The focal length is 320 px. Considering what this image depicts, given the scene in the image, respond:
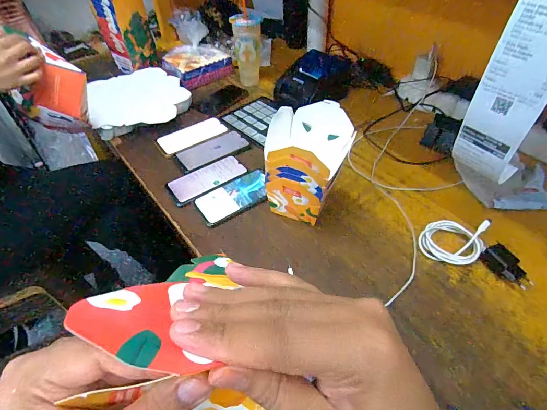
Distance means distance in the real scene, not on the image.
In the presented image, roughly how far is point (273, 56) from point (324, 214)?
0.71 m

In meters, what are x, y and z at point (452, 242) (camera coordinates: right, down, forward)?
(0.316, 0.066, 0.565)

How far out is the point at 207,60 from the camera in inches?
36.97

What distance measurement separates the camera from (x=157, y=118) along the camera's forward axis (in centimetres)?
87.9

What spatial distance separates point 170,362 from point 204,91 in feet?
3.01

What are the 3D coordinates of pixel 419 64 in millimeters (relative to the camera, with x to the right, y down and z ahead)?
(378, -363, 829)

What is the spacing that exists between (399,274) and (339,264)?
3.79 inches

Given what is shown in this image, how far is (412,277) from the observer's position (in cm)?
51.3

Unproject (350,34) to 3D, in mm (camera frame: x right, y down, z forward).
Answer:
(229, -508, 949)

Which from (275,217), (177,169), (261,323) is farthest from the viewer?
(177,169)

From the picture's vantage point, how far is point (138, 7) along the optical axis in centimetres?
86.4

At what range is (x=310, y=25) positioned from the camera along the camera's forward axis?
101.7 cm

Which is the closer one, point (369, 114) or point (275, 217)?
point (275, 217)

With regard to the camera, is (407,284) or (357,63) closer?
(407,284)

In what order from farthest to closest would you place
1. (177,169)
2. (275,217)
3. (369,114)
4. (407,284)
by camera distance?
(369,114) > (177,169) > (275,217) > (407,284)

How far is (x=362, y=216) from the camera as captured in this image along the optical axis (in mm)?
606

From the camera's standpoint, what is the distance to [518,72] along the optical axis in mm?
379

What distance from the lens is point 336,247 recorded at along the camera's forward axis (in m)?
0.57

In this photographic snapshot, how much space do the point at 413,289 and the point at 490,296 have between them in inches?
4.39

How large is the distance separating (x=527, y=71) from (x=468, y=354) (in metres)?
0.37

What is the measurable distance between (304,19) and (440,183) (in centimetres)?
69.8

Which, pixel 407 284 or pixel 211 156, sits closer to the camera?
pixel 407 284

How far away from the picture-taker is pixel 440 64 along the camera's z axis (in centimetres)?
78.5
